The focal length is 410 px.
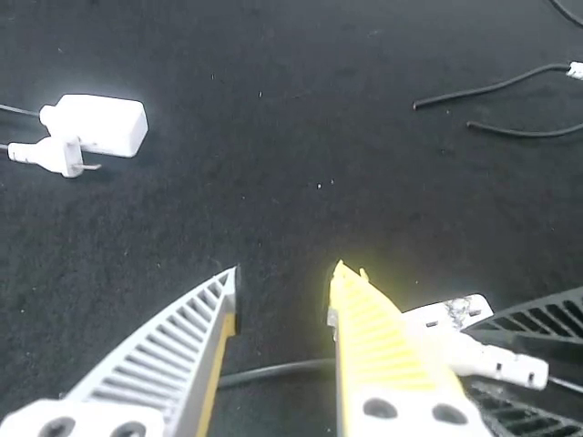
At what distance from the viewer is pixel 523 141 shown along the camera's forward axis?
10.98 inches

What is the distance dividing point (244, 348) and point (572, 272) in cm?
17.8

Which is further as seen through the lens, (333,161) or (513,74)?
(513,74)

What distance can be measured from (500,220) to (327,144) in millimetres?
111

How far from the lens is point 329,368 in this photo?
0.184 m

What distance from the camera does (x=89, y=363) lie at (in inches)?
6.99

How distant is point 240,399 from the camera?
0.571ft

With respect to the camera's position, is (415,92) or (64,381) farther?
(415,92)

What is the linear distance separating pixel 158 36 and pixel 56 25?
0.079m

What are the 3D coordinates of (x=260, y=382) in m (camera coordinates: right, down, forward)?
(-0.009, 0.073, 0.178)

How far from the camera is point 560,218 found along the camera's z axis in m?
0.242

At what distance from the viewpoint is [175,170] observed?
242 millimetres

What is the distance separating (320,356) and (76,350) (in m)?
0.107

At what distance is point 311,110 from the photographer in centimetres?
28.2

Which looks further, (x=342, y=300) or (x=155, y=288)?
(x=155, y=288)

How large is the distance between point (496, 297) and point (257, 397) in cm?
12.8

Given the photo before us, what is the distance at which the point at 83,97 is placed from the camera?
0.245m

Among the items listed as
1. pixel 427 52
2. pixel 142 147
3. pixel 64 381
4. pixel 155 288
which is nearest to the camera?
pixel 64 381

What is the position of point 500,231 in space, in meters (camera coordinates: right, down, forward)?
(0.123, 0.011, 0.234)

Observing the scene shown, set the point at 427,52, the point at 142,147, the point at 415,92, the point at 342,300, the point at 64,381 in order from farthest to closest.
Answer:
the point at 427,52, the point at 415,92, the point at 142,147, the point at 64,381, the point at 342,300

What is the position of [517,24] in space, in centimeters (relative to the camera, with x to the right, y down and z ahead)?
(21.0, -16.7, 36.7)

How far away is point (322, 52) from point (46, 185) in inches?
8.48

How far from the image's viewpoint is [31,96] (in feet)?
0.888
